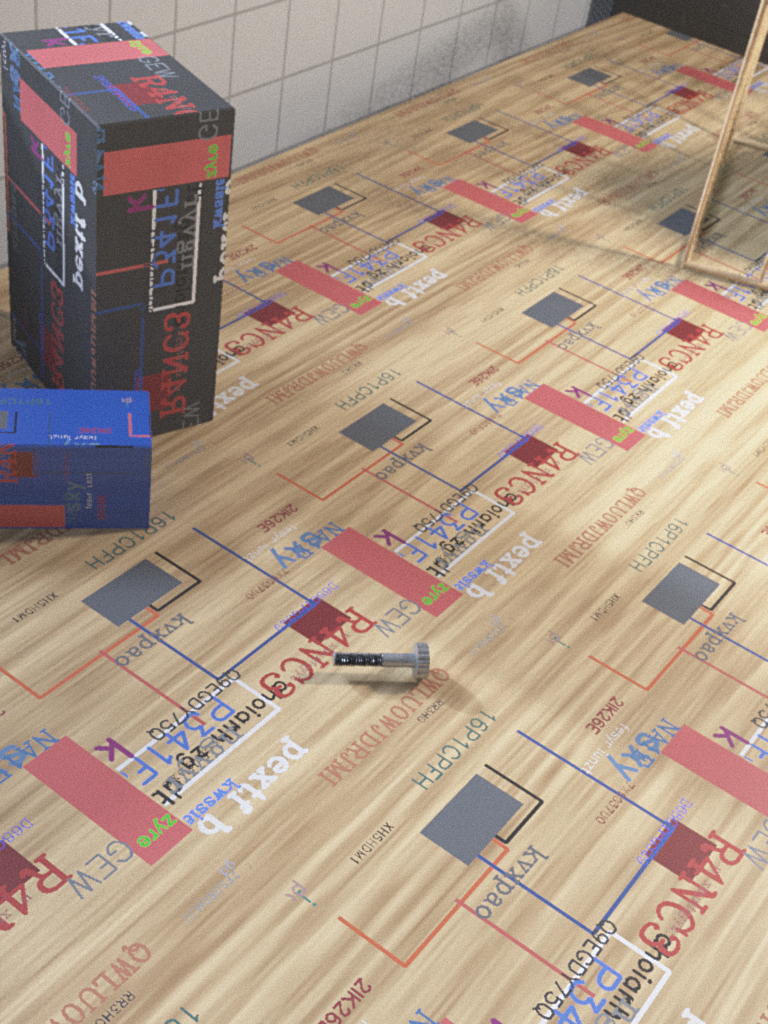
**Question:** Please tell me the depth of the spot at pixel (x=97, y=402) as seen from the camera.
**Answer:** 0.589 metres

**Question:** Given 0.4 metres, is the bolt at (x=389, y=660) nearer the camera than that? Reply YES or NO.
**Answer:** NO

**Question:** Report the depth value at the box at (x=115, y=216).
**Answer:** 0.566 metres

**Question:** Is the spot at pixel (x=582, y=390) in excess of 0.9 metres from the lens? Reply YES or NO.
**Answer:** NO

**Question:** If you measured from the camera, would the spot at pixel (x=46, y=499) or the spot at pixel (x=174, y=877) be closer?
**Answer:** the spot at pixel (x=174, y=877)

